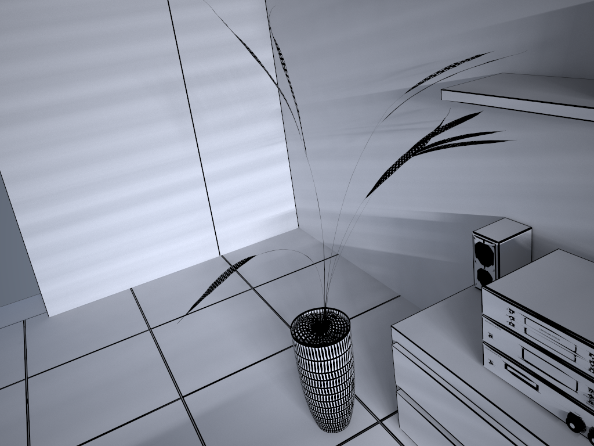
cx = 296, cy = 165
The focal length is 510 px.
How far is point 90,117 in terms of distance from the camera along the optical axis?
2845mm

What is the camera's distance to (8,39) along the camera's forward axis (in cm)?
258

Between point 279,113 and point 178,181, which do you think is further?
point 279,113

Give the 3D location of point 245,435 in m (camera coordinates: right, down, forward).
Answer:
(-0.20, 1.03, 1.97)

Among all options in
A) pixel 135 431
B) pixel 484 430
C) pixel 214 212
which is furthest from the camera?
pixel 214 212

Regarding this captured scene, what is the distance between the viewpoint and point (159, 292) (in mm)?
3072

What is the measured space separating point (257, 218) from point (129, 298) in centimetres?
96

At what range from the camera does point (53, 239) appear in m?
2.89

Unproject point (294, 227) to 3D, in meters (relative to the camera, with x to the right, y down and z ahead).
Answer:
(-0.02, 0.44, 3.65)

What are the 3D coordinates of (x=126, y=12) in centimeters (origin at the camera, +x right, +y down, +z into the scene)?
(-94, -85, 282)

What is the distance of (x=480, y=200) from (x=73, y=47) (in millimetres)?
2181

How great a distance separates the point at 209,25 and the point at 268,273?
1531 millimetres

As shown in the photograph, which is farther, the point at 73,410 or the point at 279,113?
the point at 279,113

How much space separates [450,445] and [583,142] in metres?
1.01

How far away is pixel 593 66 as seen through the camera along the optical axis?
4.80ft

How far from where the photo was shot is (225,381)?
2.26 meters

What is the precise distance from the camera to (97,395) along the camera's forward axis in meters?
2.29

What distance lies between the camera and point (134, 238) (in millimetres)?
3114

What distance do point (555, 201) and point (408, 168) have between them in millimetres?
746

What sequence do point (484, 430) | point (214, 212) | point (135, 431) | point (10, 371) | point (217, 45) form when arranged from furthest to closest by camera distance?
1. point (214, 212)
2. point (217, 45)
3. point (10, 371)
4. point (135, 431)
5. point (484, 430)

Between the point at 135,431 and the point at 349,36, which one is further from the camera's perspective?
the point at 349,36

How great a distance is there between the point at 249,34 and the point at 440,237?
1724mm

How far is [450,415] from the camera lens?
1539 millimetres
